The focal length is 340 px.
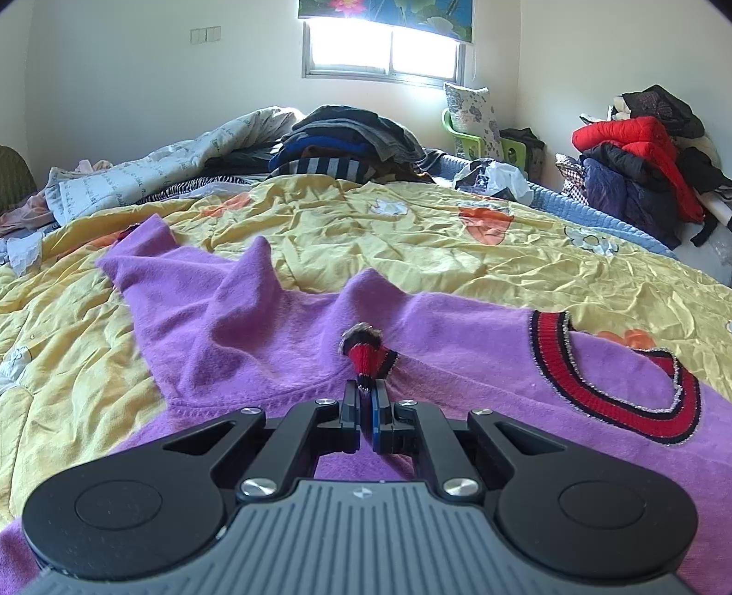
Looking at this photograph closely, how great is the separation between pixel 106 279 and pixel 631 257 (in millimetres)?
721

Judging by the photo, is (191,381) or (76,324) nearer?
(191,381)

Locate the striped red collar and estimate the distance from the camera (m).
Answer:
(610, 380), 0.201 m

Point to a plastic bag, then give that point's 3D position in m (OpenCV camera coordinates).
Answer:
(499,176), at (0.295, -0.268, 0.691)

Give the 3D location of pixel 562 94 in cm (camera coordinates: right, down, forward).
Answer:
(139.2, -144.6, 182.7)

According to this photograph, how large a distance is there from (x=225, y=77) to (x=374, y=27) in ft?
3.19

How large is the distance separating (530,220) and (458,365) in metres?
0.39

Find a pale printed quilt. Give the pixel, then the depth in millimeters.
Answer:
(158, 168), 784 millimeters

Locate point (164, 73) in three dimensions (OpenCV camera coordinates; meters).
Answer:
(-1.112, -1.260, 1.371)

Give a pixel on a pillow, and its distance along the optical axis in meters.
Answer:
(476, 121), 1.821 meters

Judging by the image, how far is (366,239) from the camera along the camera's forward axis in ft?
1.29

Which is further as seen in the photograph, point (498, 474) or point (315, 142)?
point (315, 142)

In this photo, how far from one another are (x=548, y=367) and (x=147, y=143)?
2125 mm

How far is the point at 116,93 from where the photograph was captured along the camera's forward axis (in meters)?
1.29

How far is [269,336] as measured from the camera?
23.4 centimetres

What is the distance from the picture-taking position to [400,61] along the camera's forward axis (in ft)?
6.13

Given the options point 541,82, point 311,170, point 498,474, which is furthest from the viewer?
point 541,82

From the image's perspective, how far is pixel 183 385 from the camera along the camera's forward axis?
0.18 m

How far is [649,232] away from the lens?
3.299 ft

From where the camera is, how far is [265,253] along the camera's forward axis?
0.859ft

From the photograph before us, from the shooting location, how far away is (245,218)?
447 millimetres
